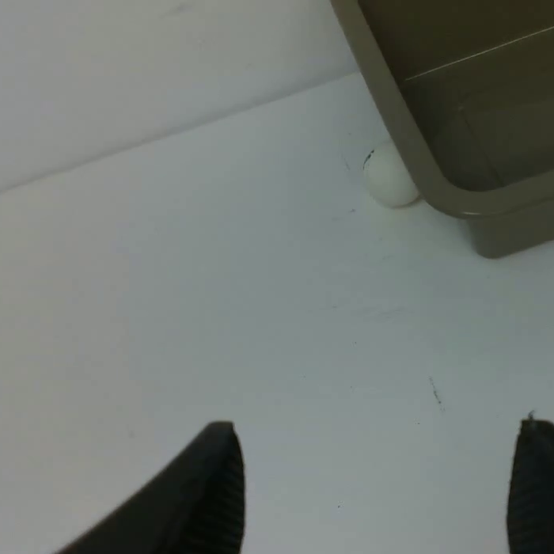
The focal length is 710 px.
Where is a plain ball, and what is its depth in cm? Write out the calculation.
Position in the image: (390, 184)
Opposite edges: (372, 151), (401, 206)
Apparent size = √((401 − 372)² + (206 − 151)²) = 62 px
Real size ≈ 3.8 cm
Distance = focal length × real size ÷ apparent size = 710 × 3.8 ÷ 62 = 43.5 cm
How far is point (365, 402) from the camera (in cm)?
38.7
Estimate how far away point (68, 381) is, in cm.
42.3
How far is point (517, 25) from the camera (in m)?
0.51
